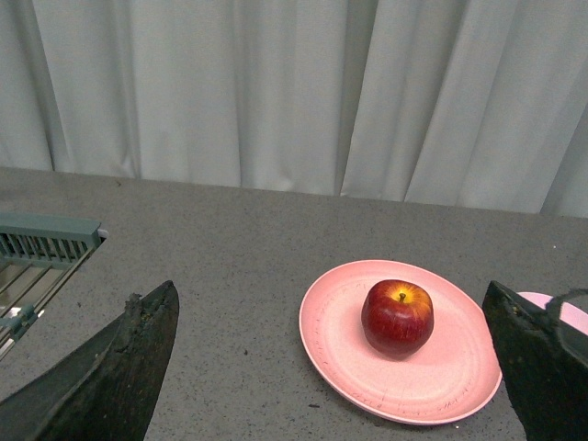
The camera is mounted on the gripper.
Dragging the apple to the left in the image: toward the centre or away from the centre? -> toward the centre
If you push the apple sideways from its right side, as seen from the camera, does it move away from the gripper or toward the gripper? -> toward the gripper
